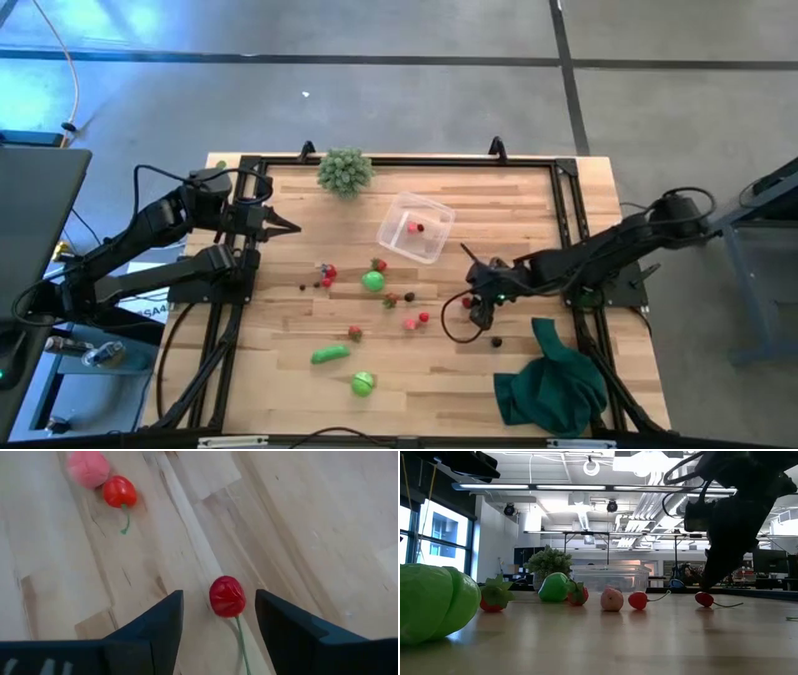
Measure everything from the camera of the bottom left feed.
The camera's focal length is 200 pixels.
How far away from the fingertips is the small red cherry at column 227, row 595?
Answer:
1.7 cm
